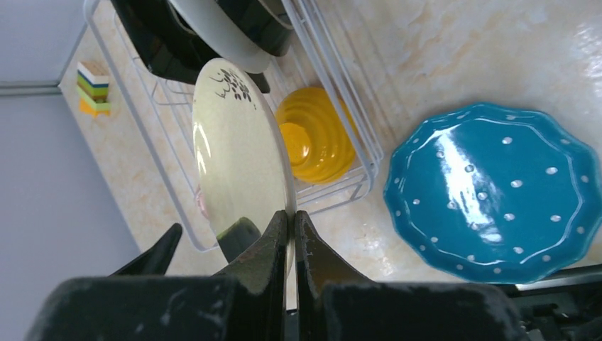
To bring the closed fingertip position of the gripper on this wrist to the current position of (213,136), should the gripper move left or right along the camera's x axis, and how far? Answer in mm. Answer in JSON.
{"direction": "left", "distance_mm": 62}

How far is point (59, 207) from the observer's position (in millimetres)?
755

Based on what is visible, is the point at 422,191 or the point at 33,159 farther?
the point at 33,159

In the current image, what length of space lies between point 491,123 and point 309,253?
29.4 centimetres

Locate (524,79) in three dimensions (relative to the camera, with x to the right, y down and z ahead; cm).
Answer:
(21.5, -8.9, 29.1)

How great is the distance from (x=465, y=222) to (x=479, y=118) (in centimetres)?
11.8

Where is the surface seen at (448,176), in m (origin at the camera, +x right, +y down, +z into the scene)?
(0.165, 0.004, 0.342)

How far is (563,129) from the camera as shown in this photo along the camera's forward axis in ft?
0.878

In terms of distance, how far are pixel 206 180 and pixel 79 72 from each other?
614 millimetres

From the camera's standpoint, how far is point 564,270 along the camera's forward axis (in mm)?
314

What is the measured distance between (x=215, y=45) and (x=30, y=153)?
0.768 m

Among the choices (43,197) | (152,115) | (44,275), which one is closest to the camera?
(152,115)

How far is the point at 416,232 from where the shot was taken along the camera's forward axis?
37.5 cm

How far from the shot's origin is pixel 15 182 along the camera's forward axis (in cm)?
71.1

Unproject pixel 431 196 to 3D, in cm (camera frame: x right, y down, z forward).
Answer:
(15.3, 2.8, 35.8)

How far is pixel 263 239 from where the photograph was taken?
103 mm

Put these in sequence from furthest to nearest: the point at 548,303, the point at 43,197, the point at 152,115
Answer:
the point at 43,197 → the point at 152,115 → the point at 548,303

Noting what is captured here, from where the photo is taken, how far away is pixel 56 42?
69.5 cm

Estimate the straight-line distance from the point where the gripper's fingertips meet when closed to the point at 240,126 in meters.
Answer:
0.079

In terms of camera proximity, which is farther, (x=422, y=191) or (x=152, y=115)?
(x=152, y=115)

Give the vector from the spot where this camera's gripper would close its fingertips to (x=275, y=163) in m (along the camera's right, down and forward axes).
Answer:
(-0.010, -0.026, 0.020)

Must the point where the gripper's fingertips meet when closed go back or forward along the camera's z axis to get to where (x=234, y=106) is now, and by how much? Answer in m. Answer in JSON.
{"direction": "forward", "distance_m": 0.046}

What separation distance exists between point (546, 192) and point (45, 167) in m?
1.000

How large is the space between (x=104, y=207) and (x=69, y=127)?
241 mm

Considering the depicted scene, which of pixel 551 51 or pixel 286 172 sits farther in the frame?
pixel 551 51

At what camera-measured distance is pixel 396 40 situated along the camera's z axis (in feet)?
1.122

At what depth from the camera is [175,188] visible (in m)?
0.639
